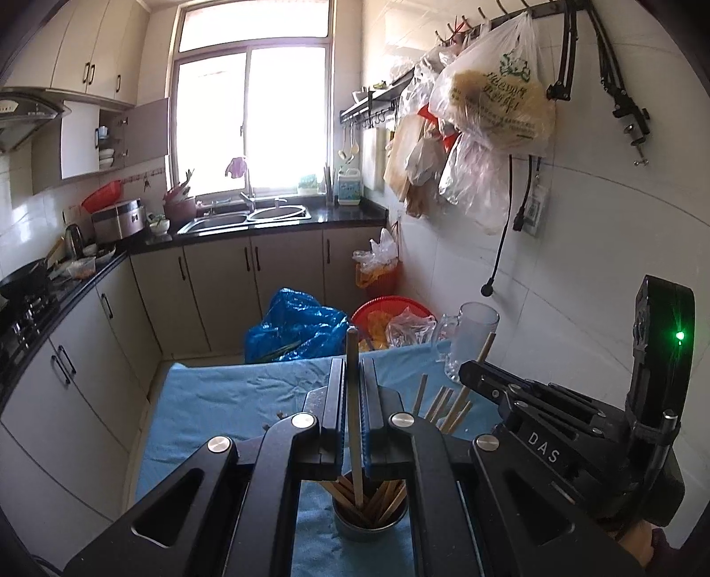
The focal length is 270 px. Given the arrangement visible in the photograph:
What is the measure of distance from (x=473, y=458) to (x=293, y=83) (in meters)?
2.076

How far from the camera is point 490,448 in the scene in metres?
0.063

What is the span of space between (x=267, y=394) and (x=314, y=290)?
40.67 inches

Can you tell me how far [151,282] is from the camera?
1.201 meters

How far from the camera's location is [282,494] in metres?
0.051

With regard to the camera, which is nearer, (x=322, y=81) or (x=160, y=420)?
(x=160, y=420)

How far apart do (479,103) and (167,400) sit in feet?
2.683

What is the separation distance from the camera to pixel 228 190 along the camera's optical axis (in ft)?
5.449

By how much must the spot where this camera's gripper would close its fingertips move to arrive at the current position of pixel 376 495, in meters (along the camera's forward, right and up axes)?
(0.117, 0.026, -0.190)

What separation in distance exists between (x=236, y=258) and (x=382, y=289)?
0.748m

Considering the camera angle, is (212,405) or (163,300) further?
(163,300)

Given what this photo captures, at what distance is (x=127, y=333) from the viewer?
3.371 ft

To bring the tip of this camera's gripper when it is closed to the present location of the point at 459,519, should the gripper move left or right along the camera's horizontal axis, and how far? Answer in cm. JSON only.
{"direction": "right", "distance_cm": 2.4}

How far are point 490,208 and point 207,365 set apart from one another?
160.8cm

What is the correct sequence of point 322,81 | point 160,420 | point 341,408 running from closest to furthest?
point 341,408 < point 160,420 < point 322,81

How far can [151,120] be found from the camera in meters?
1.167

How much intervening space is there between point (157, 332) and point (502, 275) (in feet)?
5.778

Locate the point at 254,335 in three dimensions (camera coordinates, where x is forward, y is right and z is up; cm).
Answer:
(79.1, -29.9, -12.0)

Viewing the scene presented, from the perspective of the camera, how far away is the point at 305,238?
1336 mm

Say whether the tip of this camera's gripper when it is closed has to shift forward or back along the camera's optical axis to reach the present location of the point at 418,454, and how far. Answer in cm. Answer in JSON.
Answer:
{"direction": "back", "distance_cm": 6.6}

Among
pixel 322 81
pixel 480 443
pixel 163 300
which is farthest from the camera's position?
pixel 322 81

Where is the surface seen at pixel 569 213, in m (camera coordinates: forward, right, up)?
(0.408, 0.440, 0.168)

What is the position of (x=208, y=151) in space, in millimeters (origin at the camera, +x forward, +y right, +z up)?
(1498, -997, 994)

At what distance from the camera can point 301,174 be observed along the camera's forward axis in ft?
5.610

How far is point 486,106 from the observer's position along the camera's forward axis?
0.364m

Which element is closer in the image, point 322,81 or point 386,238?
point 386,238

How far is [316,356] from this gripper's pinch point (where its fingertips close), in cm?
59.4
